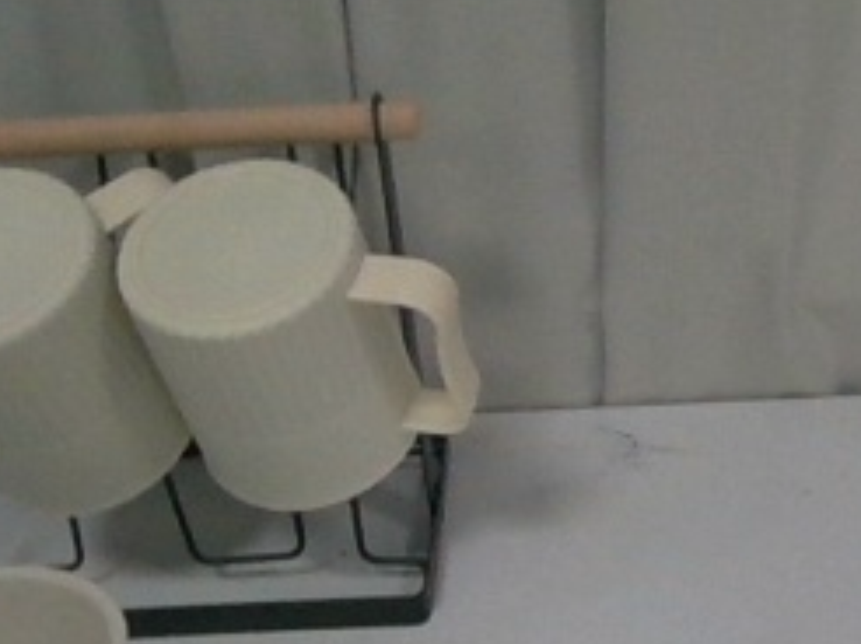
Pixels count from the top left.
Operator: Suppose a robot must pull the cup, not push it, so it ends up further off-centre in the image. Which side of the cup should the gripper hold, right or left?
[1] left
[2] right
Robot: 1
Operator: Measured horizontally, which side edge of the photo is a longer distance from the cup: right or left?
[1] left
[2] right
Robot: 2
